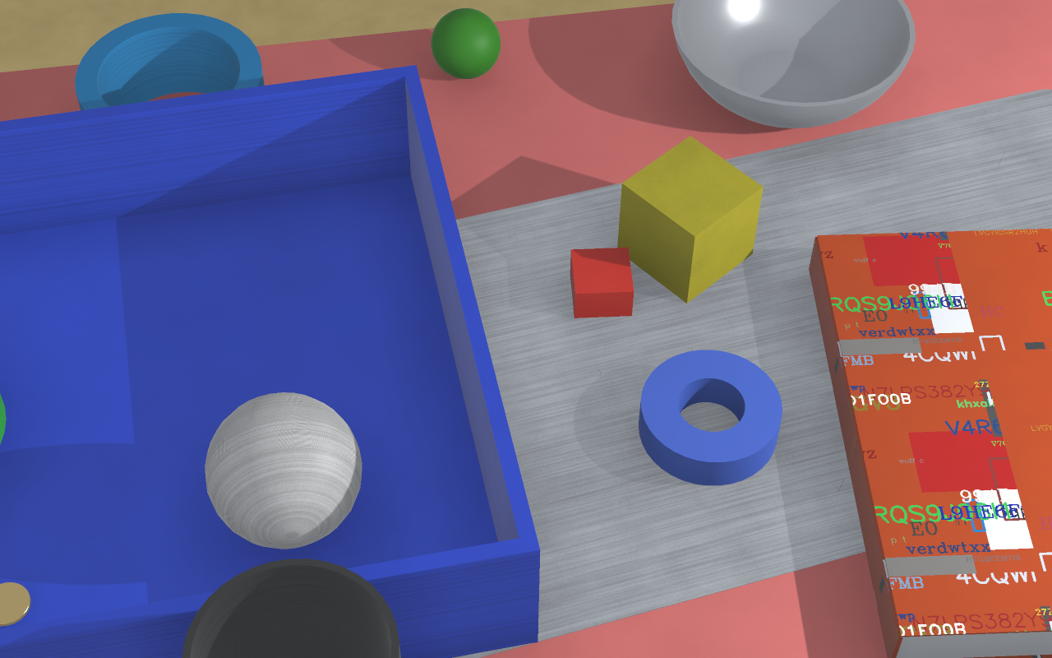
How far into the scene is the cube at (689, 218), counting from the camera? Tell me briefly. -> Estimated at 85.7 cm.
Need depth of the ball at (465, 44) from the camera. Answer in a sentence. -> It's about 96.6 cm away.
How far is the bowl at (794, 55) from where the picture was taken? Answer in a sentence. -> I'd estimate 100.5 cm.
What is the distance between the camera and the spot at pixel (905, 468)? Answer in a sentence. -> That's 79.2 cm.
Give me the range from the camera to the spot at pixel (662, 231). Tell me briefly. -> Around 86.9 cm.
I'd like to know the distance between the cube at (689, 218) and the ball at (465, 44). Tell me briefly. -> Just about 18.9 cm.
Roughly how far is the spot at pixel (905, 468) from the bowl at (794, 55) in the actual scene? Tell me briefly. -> Somewhere around 30.9 cm.
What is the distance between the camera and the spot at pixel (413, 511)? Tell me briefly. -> Somewhere near 80.2 cm.
